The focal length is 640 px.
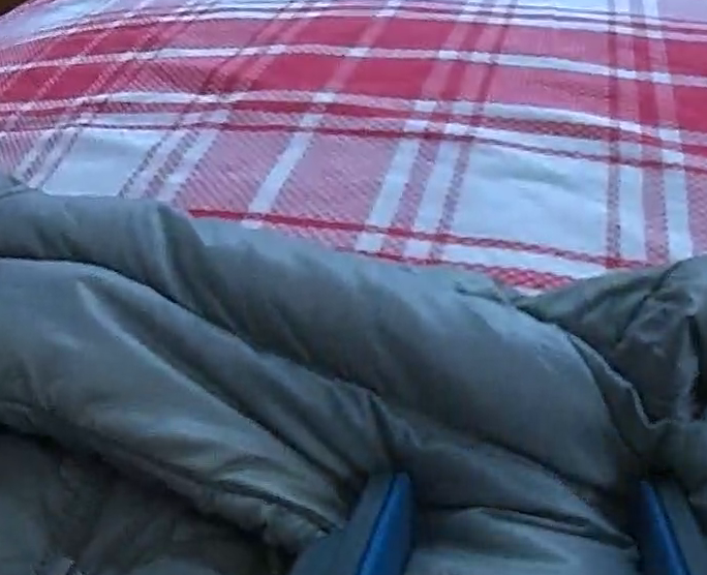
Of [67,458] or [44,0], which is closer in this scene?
[67,458]

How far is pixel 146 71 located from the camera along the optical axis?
278mm

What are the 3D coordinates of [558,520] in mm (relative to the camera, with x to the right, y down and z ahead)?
(34, 41, 100)

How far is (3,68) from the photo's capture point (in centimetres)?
33.5

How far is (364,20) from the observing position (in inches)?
11.07

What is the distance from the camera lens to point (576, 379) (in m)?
0.11

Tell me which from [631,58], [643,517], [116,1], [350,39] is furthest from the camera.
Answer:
[116,1]

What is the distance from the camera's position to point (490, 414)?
107 mm

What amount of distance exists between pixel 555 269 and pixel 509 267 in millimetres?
12

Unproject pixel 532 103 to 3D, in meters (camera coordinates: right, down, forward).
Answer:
(0.061, -0.066, 0.213)

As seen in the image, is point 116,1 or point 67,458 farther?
point 116,1

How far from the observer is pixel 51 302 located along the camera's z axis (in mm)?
132

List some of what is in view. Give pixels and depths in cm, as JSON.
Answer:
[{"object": "jacket", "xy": [350, 390], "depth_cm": 11.7}]

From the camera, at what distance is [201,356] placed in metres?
0.12

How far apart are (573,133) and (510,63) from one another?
55 mm

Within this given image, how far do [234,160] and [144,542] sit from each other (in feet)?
0.44

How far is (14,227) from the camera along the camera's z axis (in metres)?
0.15

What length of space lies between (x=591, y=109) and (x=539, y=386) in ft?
0.45
